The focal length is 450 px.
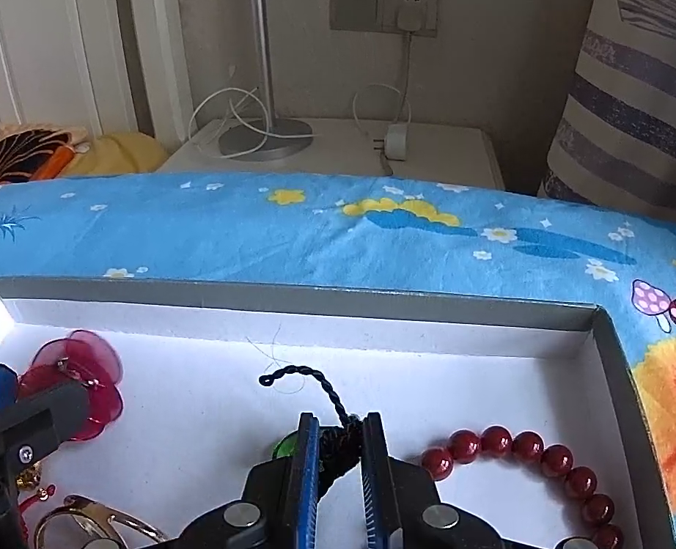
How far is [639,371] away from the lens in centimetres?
16.9

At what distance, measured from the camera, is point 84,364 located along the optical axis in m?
0.149

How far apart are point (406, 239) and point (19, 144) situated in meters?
0.798

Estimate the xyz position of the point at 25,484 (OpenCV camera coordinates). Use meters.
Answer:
(-0.117, 0.075, 0.125)

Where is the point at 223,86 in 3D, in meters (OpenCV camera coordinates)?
(-0.206, -0.346, 0.755)

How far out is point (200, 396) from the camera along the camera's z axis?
16.5cm

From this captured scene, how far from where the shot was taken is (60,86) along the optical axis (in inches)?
29.03

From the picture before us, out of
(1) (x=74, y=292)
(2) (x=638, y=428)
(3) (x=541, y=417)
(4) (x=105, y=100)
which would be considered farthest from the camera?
(4) (x=105, y=100)

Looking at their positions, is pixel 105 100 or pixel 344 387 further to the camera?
pixel 105 100

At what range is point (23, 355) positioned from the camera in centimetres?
17.9

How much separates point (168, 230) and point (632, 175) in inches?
17.38

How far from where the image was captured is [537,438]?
0.136 metres

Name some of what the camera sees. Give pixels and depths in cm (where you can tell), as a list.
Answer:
- gold bangle (83, 520)
- dark red bead bracelet (539, 457)
- nightstand (333, 141): 67.8 cm

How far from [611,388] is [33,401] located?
196 mm

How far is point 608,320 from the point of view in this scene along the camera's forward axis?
15.1 cm

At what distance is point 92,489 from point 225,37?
2.489 ft

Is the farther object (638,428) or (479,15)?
(479,15)

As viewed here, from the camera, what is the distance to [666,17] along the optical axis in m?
0.305
